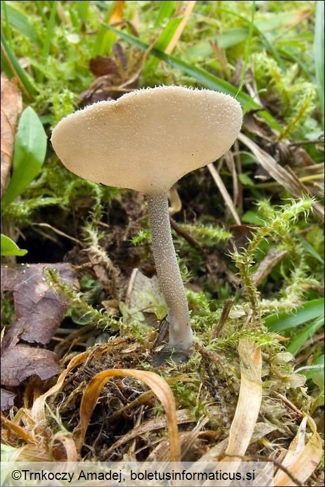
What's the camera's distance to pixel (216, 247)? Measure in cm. About 18.4 cm.
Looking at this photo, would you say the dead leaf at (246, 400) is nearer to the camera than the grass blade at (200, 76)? Yes.
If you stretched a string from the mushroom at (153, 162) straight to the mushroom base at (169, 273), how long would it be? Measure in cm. Roughly 2.3 cm.
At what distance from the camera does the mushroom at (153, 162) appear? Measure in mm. I'd say 129 mm.
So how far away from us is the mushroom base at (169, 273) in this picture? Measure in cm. Depth: 14.0 cm.
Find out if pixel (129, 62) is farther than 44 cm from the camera No.
